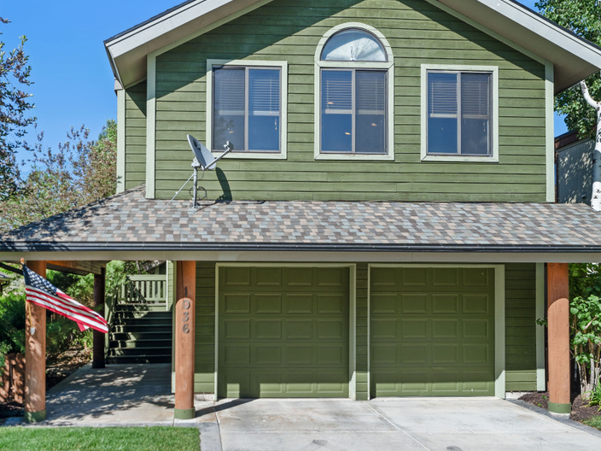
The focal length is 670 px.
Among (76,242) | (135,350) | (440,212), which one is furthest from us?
(135,350)

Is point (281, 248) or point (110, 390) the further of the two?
point (110, 390)

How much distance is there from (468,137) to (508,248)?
8.97 feet

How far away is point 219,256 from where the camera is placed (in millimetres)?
9110

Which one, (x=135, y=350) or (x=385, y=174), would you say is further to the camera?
(x=135, y=350)

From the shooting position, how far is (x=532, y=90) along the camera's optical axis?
1143 centimetres

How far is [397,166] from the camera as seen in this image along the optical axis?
11146 mm

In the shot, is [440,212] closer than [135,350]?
Yes

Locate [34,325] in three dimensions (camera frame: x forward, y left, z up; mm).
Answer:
(9215, 3611, -1359)

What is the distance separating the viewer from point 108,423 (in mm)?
9242

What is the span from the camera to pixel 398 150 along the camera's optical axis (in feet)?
36.6

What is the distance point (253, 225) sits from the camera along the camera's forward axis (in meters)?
9.67

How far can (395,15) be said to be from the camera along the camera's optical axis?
11.2 m

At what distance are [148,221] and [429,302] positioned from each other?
489 centimetres

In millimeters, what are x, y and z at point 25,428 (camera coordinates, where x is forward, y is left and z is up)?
(8790, 3547, -2609)

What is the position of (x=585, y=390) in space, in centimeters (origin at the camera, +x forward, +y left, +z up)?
(1042, -437, -253)

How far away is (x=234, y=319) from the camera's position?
11073 millimetres

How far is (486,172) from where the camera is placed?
1128 centimetres

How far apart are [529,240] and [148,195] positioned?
583cm

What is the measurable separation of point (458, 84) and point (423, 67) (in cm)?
70

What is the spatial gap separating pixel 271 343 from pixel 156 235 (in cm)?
306

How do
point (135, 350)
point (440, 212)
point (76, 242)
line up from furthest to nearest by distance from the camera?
1. point (135, 350)
2. point (440, 212)
3. point (76, 242)

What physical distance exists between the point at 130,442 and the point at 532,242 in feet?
19.4
